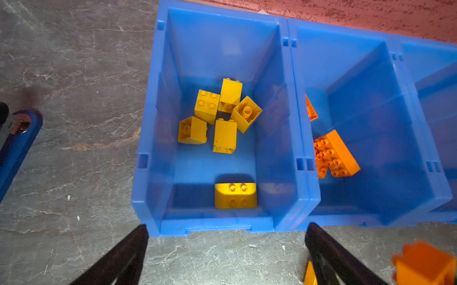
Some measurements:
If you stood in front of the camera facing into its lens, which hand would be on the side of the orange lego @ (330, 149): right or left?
left

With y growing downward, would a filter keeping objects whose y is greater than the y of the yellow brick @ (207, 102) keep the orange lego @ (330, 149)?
yes

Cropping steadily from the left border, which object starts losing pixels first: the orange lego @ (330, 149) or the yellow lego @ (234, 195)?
the yellow lego

